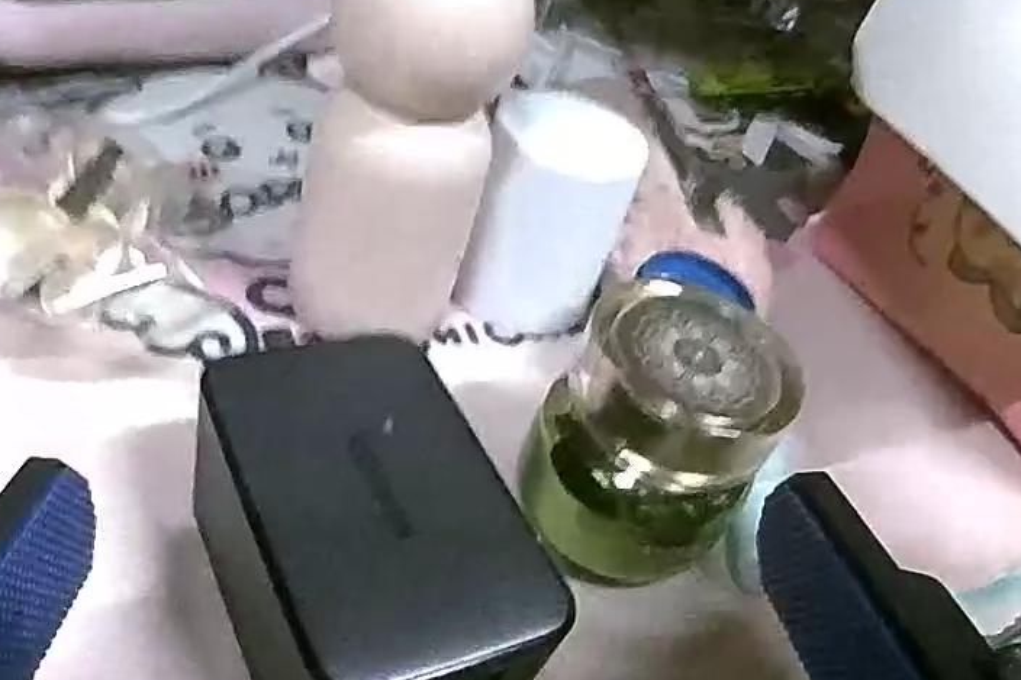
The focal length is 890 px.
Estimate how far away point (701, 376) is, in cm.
15.7
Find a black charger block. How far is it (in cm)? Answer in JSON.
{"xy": [398, 606], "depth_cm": 11.5}
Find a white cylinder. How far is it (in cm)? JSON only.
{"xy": [566, 161], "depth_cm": 20.3}
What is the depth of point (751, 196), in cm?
32.0
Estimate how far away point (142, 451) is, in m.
0.173
